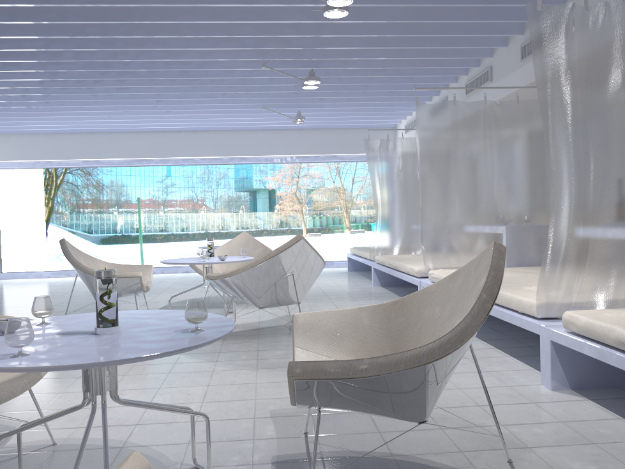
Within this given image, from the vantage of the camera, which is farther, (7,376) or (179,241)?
(179,241)

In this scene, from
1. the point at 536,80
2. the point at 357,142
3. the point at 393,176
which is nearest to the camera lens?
the point at 536,80

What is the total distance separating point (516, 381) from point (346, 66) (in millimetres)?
4074

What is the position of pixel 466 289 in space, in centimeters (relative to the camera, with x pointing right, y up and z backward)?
(53, -19, -195)

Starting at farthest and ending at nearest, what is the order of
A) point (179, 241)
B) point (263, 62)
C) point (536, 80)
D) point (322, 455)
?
point (179, 241) > point (263, 62) > point (536, 80) > point (322, 455)

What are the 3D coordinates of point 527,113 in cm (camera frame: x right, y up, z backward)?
(189, 107, -503)

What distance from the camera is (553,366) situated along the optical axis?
2718 mm

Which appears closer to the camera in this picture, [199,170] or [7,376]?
[7,376]

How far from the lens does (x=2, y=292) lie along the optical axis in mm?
7587

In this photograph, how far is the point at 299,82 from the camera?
6.67m

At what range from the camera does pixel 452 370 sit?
1647 millimetres

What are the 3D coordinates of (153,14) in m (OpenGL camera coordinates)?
(-1.25, 1.74, -4.47)

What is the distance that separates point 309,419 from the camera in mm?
2413

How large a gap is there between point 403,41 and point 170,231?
24.2 feet

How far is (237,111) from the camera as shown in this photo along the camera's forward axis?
8343 mm

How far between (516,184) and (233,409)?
3480mm

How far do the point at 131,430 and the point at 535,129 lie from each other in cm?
421

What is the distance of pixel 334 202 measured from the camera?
11.7 meters

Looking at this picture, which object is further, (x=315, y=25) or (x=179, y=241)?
(x=179, y=241)

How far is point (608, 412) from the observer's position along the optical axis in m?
2.41

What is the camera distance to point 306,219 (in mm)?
11683

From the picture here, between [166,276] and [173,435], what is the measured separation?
7350 mm

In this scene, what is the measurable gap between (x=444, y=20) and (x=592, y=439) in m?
3.58
